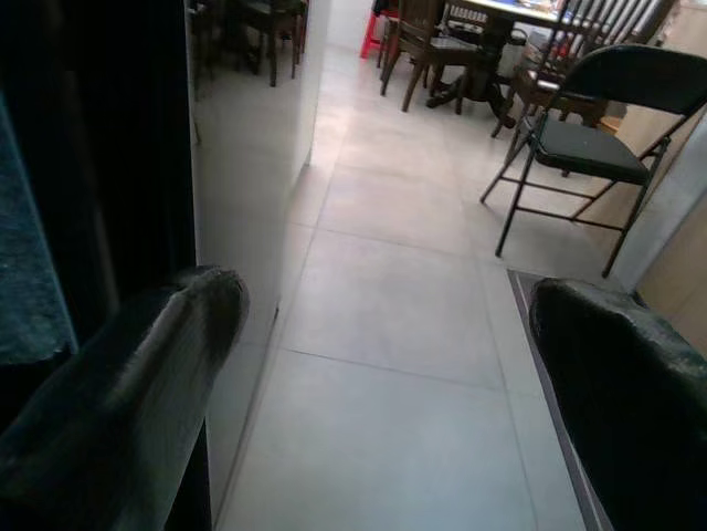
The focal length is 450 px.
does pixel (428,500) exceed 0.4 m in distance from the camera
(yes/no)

Yes

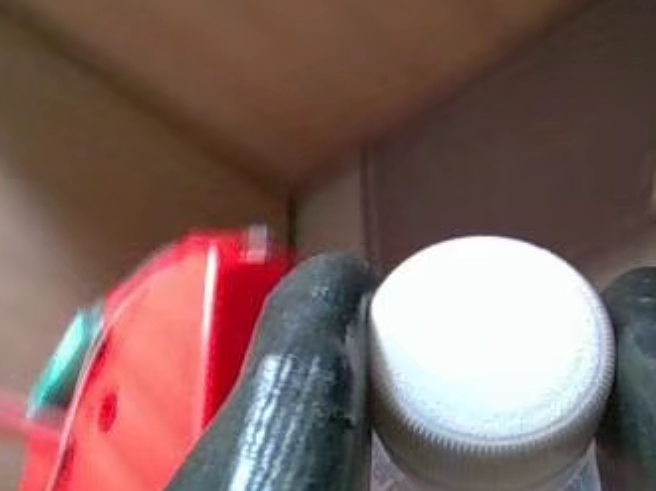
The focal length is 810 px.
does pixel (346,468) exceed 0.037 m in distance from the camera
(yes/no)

Yes

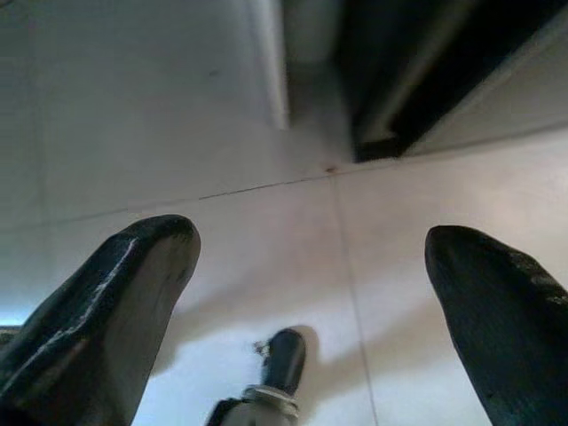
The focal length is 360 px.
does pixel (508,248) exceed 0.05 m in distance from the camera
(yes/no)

Yes

